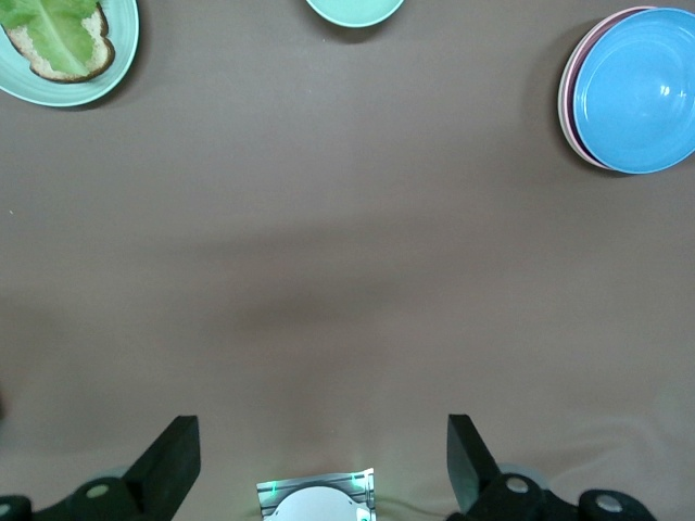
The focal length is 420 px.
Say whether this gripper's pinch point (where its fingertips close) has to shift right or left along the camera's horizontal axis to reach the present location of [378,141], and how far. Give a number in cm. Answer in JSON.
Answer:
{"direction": "right", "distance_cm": 4.6}

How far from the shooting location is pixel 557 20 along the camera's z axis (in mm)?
535

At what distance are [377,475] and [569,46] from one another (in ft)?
2.336

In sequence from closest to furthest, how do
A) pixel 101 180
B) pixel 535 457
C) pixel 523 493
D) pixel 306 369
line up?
pixel 523 493, pixel 101 180, pixel 306 369, pixel 535 457

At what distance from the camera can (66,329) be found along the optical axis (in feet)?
1.905

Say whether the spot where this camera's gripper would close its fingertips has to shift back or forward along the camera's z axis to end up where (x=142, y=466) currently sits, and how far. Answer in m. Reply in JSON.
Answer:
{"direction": "back", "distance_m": 0.048}

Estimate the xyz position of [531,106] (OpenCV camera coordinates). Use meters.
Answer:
(0.243, -0.213, 0.563)

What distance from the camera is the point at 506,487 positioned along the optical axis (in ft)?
0.338

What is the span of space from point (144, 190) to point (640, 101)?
673 millimetres

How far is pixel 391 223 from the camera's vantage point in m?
0.588

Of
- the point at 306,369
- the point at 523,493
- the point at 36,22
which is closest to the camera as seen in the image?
the point at 523,493

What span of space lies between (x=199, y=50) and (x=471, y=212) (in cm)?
40.9

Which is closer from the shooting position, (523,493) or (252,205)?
(523,493)

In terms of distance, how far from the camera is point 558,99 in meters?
0.564

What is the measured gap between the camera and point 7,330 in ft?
1.877

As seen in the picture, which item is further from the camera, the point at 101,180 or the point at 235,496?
the point at 235,496

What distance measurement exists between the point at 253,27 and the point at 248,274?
310 mm

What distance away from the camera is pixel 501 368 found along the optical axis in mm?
681

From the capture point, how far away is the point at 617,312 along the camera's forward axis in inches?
26.55

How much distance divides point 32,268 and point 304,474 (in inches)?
20.08

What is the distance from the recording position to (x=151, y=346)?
23.71 inches

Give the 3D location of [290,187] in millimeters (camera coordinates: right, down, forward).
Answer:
(-80, -103, 558)

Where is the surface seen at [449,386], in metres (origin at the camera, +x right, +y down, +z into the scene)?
(0.159, 0.197, 0.679)

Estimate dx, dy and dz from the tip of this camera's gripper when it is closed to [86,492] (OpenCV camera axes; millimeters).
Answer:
(-55, -7, -62)

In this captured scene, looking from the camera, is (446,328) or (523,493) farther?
(446,328)

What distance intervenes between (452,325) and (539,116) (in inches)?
12.62

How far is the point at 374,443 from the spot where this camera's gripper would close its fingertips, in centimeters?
58.2
